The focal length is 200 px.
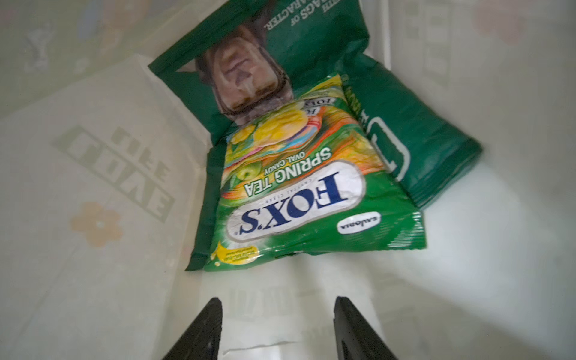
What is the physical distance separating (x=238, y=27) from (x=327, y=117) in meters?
0.110

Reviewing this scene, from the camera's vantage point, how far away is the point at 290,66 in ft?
0.632

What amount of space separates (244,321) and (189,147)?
164 millimetres

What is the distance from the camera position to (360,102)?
0.164m

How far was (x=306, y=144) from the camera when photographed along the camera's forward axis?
15.7 centimetres

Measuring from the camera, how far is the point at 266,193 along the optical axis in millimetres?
151

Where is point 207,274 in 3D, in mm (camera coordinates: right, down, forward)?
(-51, 54, 146)

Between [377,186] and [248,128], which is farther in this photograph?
[248,128]

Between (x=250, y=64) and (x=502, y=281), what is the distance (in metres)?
0.217

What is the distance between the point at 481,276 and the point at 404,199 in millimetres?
43

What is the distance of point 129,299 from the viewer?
113 mm

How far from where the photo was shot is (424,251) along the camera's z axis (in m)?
0.104

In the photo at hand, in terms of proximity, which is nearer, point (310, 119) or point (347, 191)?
point (347, 191)

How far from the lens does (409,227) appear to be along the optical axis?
0.108 m

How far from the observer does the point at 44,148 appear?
0.107 m

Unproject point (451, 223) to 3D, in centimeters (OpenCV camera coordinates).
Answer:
(8.6, 1.4, 10.0)

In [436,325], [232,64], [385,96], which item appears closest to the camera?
[436,325]
